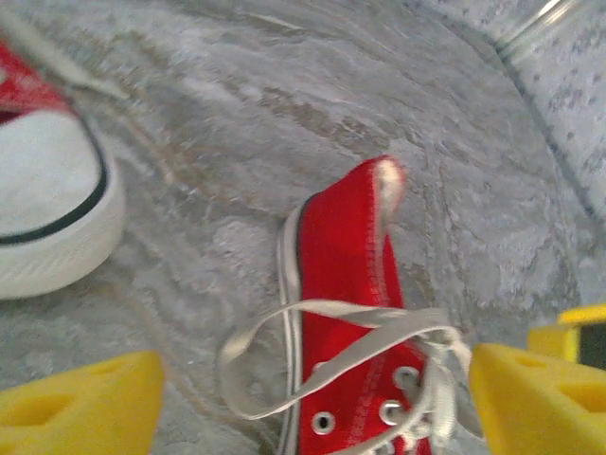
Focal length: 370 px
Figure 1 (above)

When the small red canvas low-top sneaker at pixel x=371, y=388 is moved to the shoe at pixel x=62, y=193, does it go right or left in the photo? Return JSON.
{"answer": "left"}
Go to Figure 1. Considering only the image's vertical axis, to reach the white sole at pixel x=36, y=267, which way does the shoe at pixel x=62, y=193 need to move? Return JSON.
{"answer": "down"}
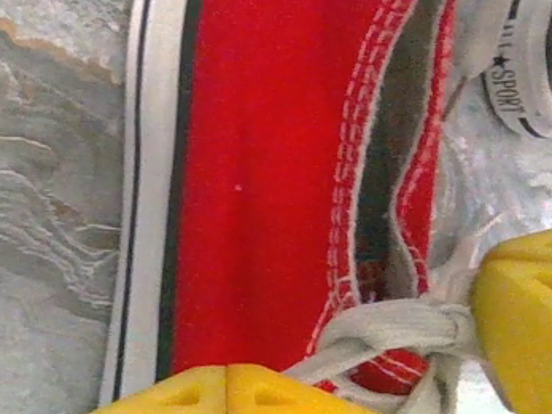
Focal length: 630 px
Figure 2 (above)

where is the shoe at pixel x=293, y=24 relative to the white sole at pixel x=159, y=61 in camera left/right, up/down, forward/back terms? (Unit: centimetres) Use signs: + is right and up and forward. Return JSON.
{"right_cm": 2.6, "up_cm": 0.4, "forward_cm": -1.6}
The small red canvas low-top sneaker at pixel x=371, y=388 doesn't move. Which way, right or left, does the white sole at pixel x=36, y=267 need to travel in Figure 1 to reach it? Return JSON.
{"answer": "right"}
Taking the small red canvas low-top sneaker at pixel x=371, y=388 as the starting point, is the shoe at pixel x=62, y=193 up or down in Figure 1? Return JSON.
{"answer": "up"}
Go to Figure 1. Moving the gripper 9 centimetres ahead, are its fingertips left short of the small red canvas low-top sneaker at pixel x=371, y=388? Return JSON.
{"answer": false}
